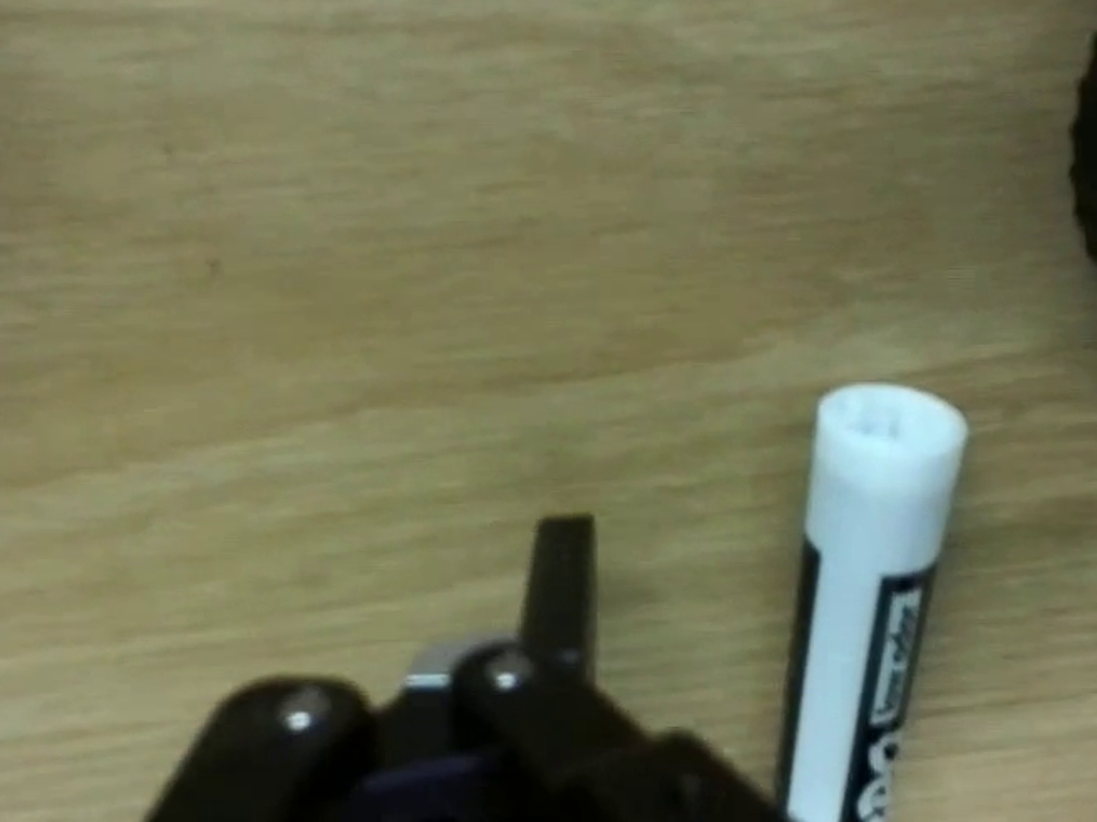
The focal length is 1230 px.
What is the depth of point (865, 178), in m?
0.146
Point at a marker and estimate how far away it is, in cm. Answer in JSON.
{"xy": [890, 436], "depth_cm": 15.0}
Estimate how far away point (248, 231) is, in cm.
14.3
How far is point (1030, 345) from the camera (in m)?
0.158
